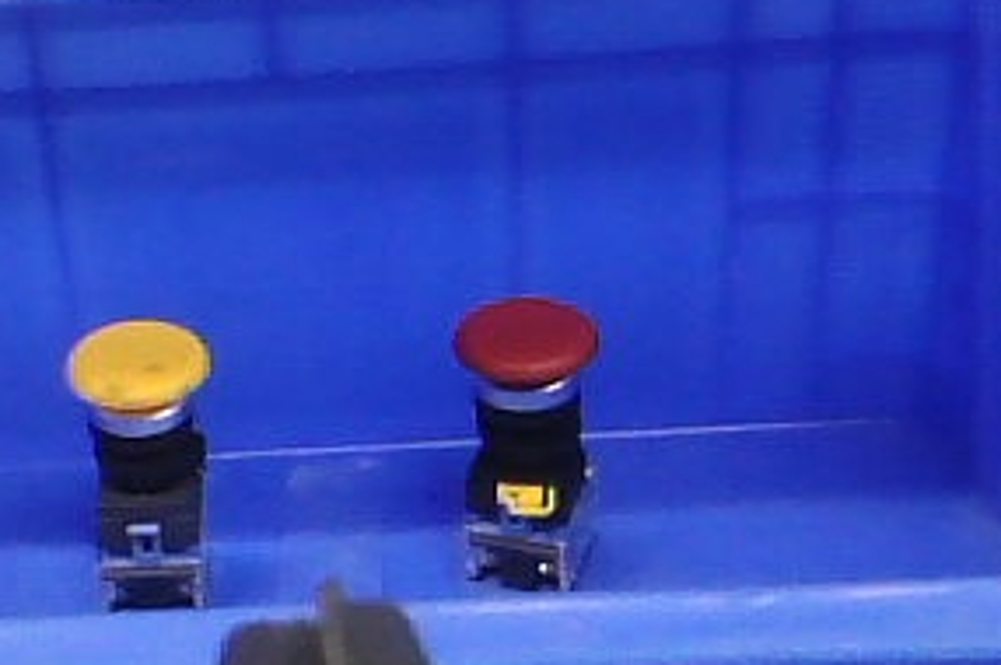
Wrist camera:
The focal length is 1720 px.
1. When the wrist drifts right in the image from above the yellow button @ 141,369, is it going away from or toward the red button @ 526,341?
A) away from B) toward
B)
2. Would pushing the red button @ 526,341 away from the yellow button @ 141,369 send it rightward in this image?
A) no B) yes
B)
